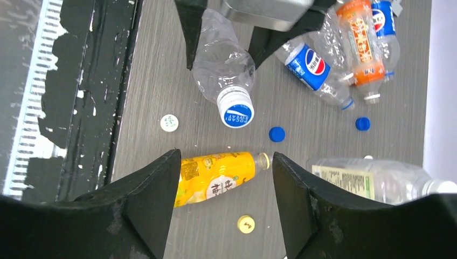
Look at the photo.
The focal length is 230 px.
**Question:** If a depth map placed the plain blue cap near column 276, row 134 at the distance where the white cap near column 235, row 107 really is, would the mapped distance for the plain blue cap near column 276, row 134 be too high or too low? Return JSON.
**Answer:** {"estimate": "too low"}

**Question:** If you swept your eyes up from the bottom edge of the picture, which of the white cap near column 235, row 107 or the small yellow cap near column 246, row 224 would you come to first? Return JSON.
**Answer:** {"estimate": "the small yellow cap"}

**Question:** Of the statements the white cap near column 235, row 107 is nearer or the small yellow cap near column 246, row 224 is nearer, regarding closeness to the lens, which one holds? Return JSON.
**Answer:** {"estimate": "the white cap is nearer"}

